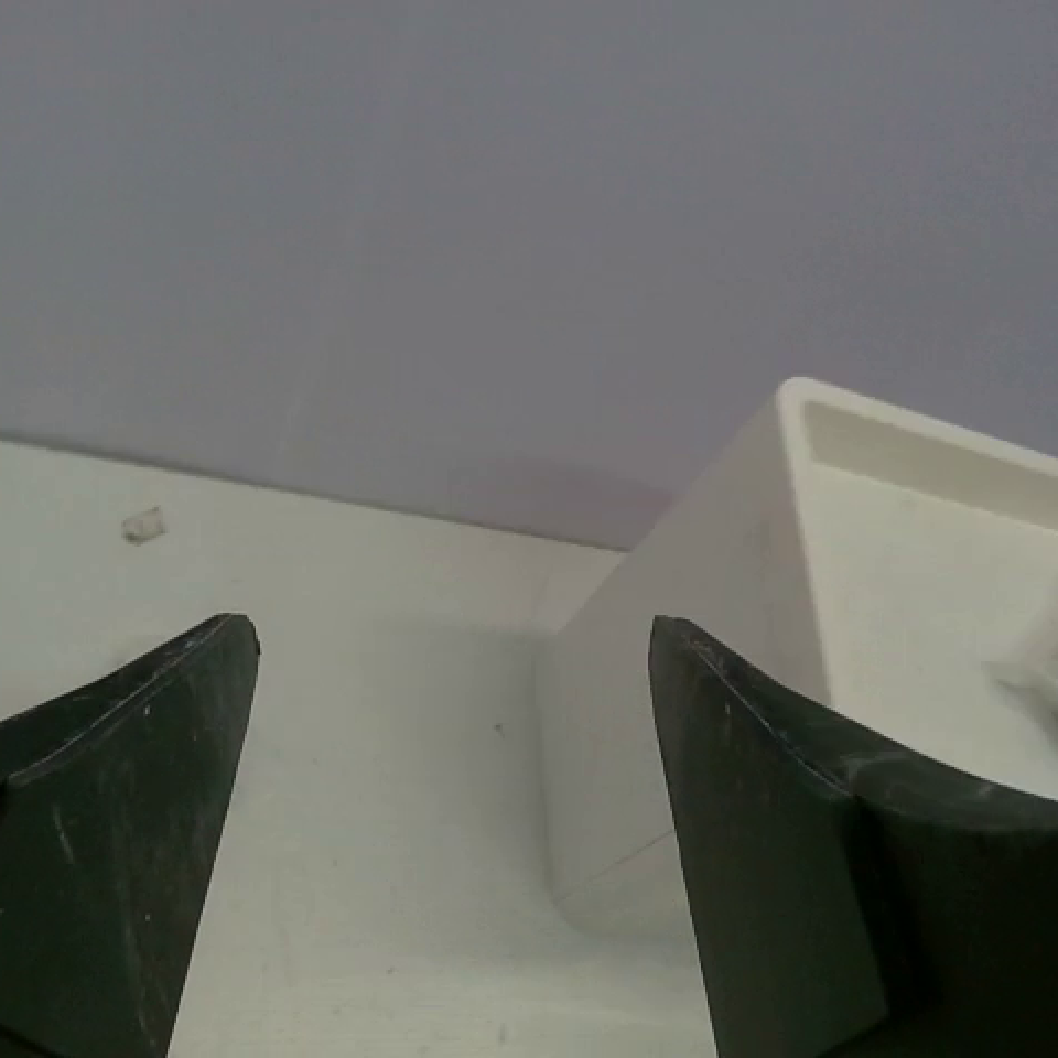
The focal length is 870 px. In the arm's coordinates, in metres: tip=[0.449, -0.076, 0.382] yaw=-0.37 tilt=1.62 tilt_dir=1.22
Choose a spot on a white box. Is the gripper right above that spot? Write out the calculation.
White box: at (871, 549)
Spot straight below the gripper: (175, 1055)
Error right in the image: about 0.264 m
Error up in the image: about 0.200 m
Image right, in the arm's axes = (cos(yaw), sin(yaw)) = (cos(-0.37), sin(-0.37)) = (0.932, -0.362)
Image up, in the arm's axes = (-sin(yaw), cos(yaw)) = (0.362, 0.932)
Move = error right * image right + error up * image up = 0.264 * (0.932, -0.362) + 0.200 * (0.362, 0.932) = (0.318, 0.091) m
Goal = tip + move = (0.449, -0.076) + (0.318, 0.091) = (0.767, 0.015) m
Length of the move = sqrt(0.318^2 + 0.091^2) = 0.331 m
Lined up (within 0.02 m)? 0.331 >= 0.02, so no
